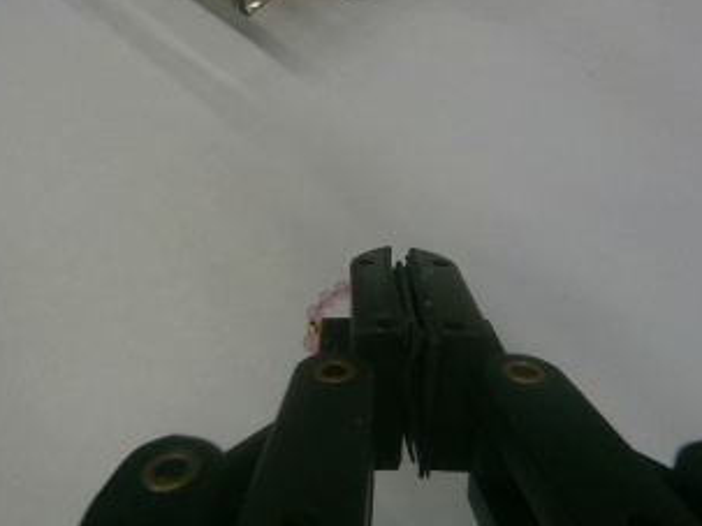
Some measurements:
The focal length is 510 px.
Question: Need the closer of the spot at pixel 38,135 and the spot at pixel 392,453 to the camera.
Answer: The spot at pixel 392,453

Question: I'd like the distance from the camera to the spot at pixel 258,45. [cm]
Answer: About 24.1 cm

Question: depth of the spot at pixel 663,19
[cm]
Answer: About 25.0 cm

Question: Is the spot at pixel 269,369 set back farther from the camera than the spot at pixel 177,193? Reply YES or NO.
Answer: NO

